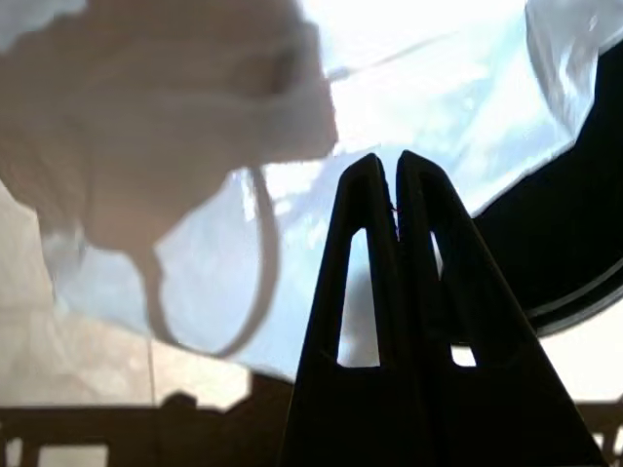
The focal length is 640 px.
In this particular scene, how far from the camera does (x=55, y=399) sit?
646 millimetres

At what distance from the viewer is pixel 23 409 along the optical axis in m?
0.646

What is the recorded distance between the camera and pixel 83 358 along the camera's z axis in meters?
0.633

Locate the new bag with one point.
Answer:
(394,38)

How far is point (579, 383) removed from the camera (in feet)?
2.319

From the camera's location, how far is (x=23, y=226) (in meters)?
0.577

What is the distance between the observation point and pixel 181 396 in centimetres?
66.0

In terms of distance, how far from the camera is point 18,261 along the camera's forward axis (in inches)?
23.24

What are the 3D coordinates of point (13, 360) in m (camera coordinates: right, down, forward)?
(-0.285, 0.121, 0.626)

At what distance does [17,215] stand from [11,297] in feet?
0.272

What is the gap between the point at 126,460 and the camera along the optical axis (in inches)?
26.77

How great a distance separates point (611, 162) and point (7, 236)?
1.635 feet

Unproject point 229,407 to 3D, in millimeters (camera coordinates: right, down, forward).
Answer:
(-85, 179, 672)
